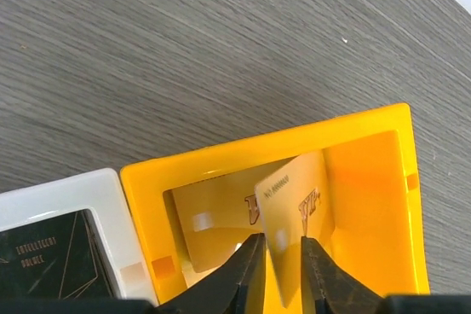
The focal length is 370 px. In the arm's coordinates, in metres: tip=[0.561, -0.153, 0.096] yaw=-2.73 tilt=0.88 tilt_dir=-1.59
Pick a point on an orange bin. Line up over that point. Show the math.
Orange bin: pixel (384, 185)
Spot straight below the gripper: (280, 245)
Gap right in the picture ≈ 0.058 m
Gap up in the picture ≈ 0.022 m
Picture right, in the arm's axes = (cos(yaw), sin(yaw)) = (cos(-2.73), sin(-2.73)) = (-0.916, -0.400)
Picture up, in the arm's axes = (-sin(yaw), cos(yaw)) = (0.400, -0.916)
Move = gap right · picture right + gap up · picture up = 0.058 · (-0.916, -0.400) + 0.022 · (0.400, -0.916) = (-0.044, -0.043) m
New position = tip + move = (0.561, -0.153) + (-0.044, -0.043) = (0.517, -0.196) m
Length of the move = √((-0.044)² + (-0.043)²) = 0.062 m
Already lined up (within 0.02 m)? 0.062 ≥ 0.02, so no
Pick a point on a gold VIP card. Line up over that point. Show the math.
Gold VIP card: pixel (291, 192)
Spot straight below the gripper: (280, 245)
Gap right in the picture ≈ 0.009 m
Gap up in the picture ≈ 0.020 m
Picture right, in the arm's axes = (cos(yaw), sin(yaw)) = (cos(-2.73), sin(-2.73)) = (-0.916, -0.400)
Picture up, in the arm's axes = (-sin(yaw), cos(yaw)) = (0.400, -0.916)
Move = gap right · picture right + gap up · picture up = 0.009 · (-0.916, -0.400) + 0.020 · (0.400, -0.916) = (0.000, -0.022) m
New position = tip + move = (0.561, -0.153) + (0.000, -0.022) = (0.561, -0.175) m
Length of the move = √(0.000² + (-0.022)²) = 0.022 m
Already lined up (within 0.02 m)? 0.022 ≥ 0.02, so no
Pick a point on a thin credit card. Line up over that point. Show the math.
Thin credit card: pixel (36, 260)
Spot straight below the gripper: (280, 245)
Gap right in the picture ≈ -0.091 m
Gap up in the picture ≈ -0.009 m
Picture right, in the arm's axes = (cos(yaw), sin(yaw)) = (cos(-2.73), sin(-2.73)) = (-0.916, -0.400)
Picture up, in the arm's axes = (-sin(yaw), cos(yaw)) = (0.400, -0.916)
Move = gap right · picture right + gap up · picture up = -0.091 · (-0.916, -0.400) + (-0.009) · (0.400, -0.916) = (0.080, 0.045) m
New position = tip + move = (0.561, -0.153) + (0.080, 0.045) = (0.641, -0.108) m
Length of the move = √(0.080² + 0.045²) = 0.092 m
Already lined up (within 0.02 m)? 0.092 ≥ 0.02, so no
